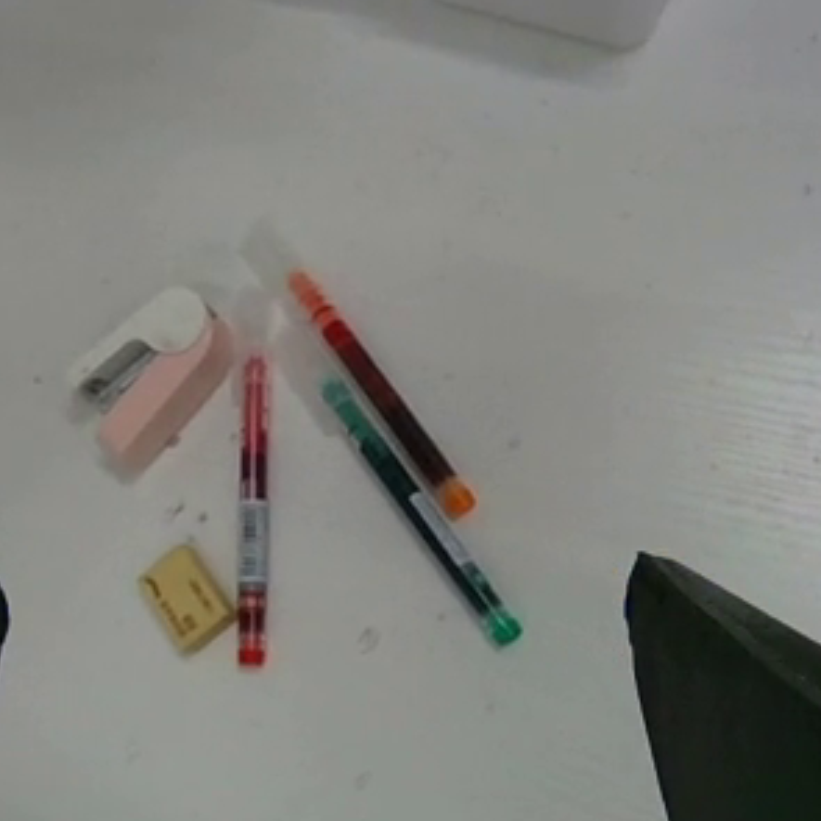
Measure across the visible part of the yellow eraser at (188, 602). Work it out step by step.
Physical size ≈ 3.5 cm
Opposite edges: (160, 559), (212, 638)
Size in pixels = √((212 − 160)² + (638 − 559)²) = 95 px
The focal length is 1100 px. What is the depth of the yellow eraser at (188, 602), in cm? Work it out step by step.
Distance from the camera = focal length × physical size / size in pixels = 1100 × 3.5 / 95 = 40.5 cm
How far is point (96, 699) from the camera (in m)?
0.400
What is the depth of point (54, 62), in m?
0.489
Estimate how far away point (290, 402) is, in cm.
40.8
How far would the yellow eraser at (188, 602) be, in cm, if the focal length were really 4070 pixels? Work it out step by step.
Distance from the camera = focal length × physical size / size in pixels = 4070 × 3.5 / 95 = 149.9 cm
